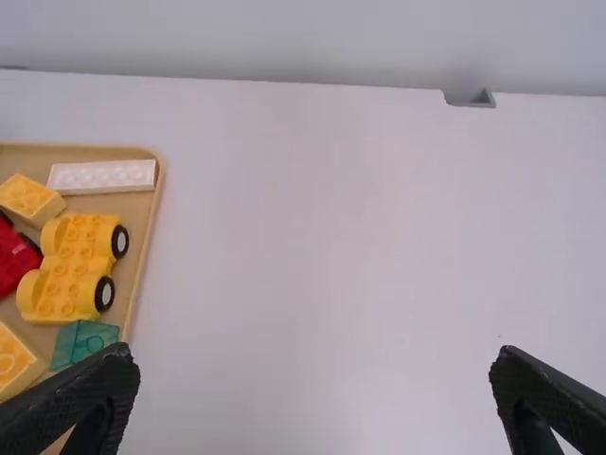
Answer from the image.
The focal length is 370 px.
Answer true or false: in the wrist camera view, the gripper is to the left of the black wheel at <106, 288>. False
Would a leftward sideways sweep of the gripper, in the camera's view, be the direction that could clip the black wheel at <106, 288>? Yes
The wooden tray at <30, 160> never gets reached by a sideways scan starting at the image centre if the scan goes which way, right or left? Right
